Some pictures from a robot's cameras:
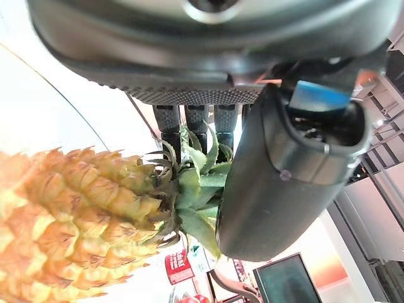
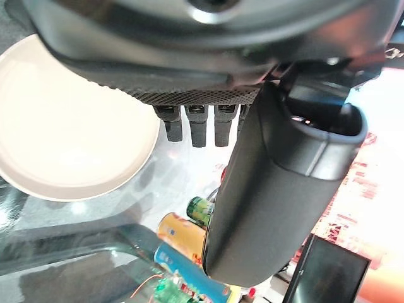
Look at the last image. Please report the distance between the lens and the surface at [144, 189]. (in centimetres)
38.2

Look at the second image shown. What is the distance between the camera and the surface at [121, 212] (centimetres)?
35.7

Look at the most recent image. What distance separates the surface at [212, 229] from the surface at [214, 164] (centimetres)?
49.9

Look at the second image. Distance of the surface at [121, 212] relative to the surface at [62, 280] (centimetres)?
12.9

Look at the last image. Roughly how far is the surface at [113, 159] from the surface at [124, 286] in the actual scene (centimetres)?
32.9

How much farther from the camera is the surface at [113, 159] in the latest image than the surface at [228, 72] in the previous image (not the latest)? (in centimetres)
22.3

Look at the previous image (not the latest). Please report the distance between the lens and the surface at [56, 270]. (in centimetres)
9.9

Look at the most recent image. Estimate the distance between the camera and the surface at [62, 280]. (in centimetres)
30.6

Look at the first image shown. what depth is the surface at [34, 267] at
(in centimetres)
9.5

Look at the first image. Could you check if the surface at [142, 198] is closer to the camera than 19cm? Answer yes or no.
Yes

